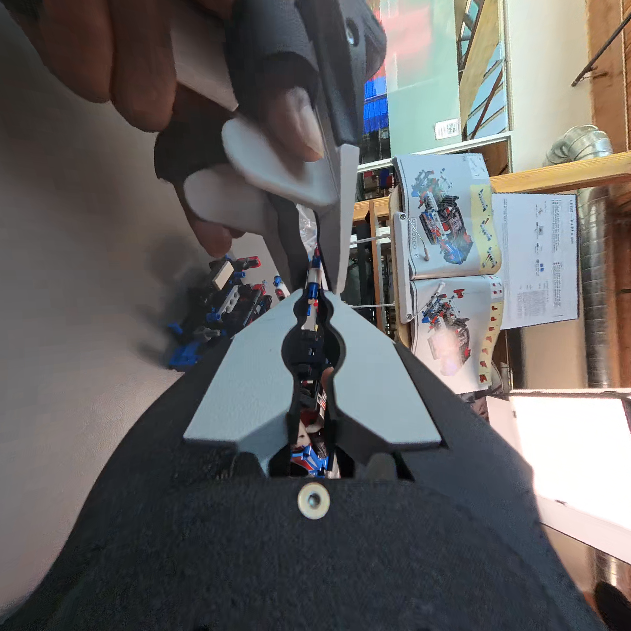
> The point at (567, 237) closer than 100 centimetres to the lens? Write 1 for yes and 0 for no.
1
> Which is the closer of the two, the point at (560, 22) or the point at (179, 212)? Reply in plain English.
In this photo, of the point at (560, 22) and the point at (179, 212), the one closer to the camera is the point at (179, 212).
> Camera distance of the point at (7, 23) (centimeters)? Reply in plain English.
The point at (7, 23) appears at a camera distance of 10.5 centimetres.
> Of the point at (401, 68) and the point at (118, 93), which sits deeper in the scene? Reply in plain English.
Given the point at (401, 68) and the point at (118, 93), the farther one from the lens is the point at (401, 68).
